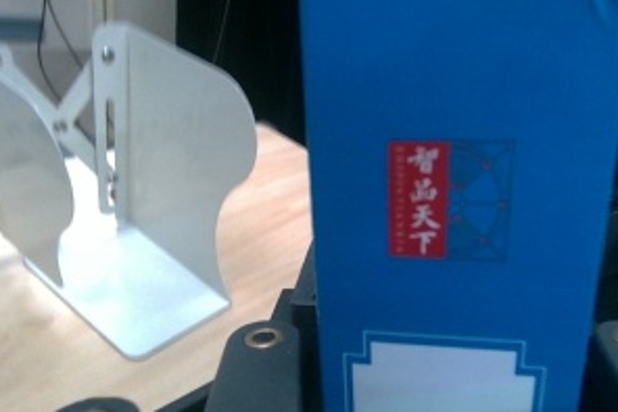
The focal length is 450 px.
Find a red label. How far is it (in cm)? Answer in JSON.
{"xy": [418, 157], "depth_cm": 5.5}
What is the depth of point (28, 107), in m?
0.24
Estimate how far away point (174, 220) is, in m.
0.36
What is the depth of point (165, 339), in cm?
31.7
